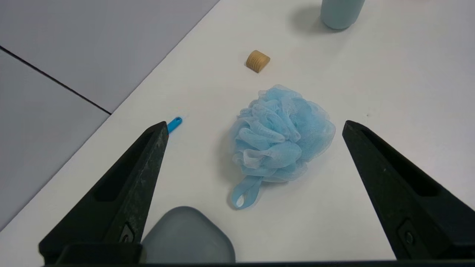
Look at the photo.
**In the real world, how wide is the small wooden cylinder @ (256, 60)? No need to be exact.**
About 3 centimeters.

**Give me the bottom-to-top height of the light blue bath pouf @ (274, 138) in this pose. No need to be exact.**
About 11 centimeters.

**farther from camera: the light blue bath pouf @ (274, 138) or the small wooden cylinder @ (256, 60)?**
The small wooden cylinder.

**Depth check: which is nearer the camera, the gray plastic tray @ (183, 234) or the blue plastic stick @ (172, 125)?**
The gray plastic tray.

